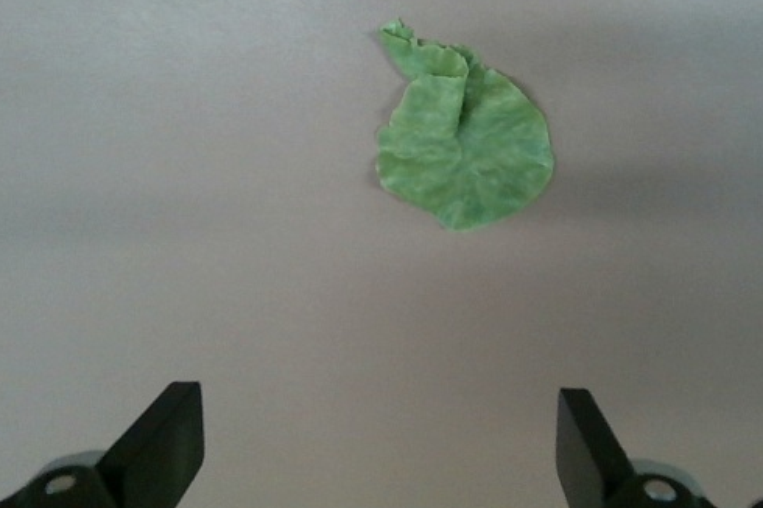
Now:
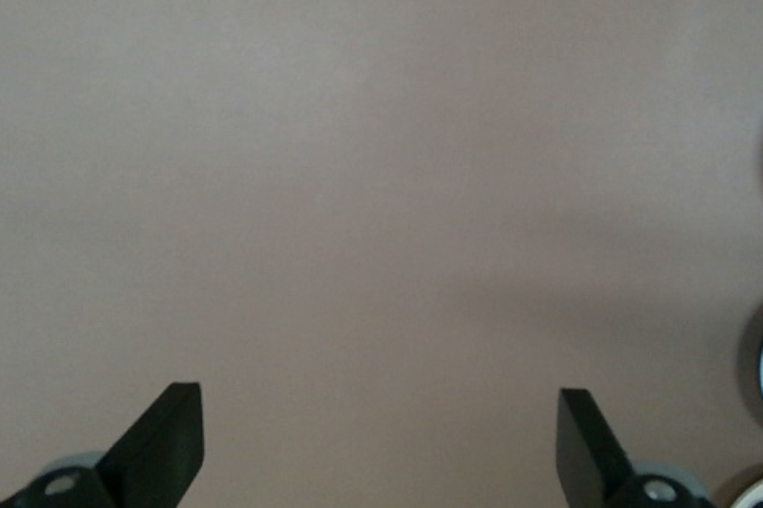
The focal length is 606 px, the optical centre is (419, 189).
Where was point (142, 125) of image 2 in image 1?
[50, 183]
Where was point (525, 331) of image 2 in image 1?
[653, 375]
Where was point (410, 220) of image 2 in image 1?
[468, 254]
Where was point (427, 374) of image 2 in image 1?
[522, 449]
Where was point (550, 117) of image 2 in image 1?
[663, 68]
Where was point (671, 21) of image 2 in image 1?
out of view
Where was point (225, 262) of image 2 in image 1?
[216, 350]
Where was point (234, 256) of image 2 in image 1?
[227, 340]
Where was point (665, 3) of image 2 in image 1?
out of view
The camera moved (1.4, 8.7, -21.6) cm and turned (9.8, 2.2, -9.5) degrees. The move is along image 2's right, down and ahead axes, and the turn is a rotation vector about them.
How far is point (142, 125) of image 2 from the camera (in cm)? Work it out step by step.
Same point in image 1: (50, 183)
Lens distortion: small
Corrected for the turn = (50, 183) rotated by (-9.8, -2.2, 9.5) degrees = (13, 223)
Parallax in x = 13 - 142 = -129 px
Pixels from centre = 13 - 419 = -406 px
Depth = (focal length × move right - pixels from centre × move ahead) / parallax = (606 × 1.4 - (-406) × (-21.6)) / (-129) = (848.4 - 8769.6) / (-129) = -7921.2 / (-129) = 61.4 cm
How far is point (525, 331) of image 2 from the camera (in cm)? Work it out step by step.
Same point in image 1: (653, 375)
Lens distortion: small
Corrected for the turn = (653, 375) rotated by (-9.8, -2.2, 9.5) degrees = (599, 530)
Parallax in y = 530 - 331 = 199 px
Pixels from centre = 530 - 189 = 341 px
Depth = (focal length × move down - pixels from centre × move ahead) / parallax = (606 × 8.7 - 341 × (-21.6)) / 199 = (5272.2 - (-7365.6)) / 199 = 12637.8 / 199 = 63.5 cm
